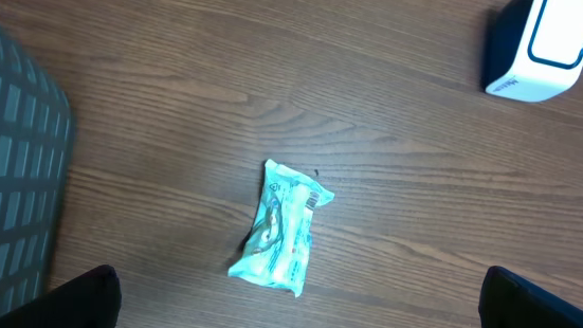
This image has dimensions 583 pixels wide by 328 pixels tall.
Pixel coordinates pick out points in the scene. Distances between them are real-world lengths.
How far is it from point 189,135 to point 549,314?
355 millimetres

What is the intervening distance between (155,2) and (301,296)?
1.206ft

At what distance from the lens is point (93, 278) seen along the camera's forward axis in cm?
8.2

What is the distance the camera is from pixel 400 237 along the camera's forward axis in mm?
409

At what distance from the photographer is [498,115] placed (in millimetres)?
446

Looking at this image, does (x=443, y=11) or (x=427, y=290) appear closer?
(x=427, y=290)

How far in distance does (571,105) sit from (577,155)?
0.069m

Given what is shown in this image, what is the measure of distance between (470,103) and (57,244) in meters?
0.504

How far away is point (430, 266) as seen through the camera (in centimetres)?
41.2

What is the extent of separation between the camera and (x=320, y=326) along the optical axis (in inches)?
15.12

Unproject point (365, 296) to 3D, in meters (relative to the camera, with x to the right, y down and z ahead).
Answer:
(0.086, 0.154, 0.395)

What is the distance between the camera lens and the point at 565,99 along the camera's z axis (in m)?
0.466

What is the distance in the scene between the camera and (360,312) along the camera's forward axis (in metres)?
0.393

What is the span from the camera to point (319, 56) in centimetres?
41.1

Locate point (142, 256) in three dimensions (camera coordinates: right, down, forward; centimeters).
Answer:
(-15.6, 9.7, 35.9)

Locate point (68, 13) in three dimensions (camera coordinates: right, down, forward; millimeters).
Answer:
(-240, -162, 368)

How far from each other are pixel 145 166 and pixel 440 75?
1.221ft

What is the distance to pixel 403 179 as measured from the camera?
416mm

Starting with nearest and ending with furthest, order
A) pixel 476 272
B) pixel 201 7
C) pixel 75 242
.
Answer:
pixel 75 242
pixel 201 7
pixel 476 272

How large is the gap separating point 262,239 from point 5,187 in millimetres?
215

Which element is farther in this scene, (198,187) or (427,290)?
(427,290)

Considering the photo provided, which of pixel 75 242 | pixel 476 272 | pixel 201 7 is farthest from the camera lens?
pixel 476 272
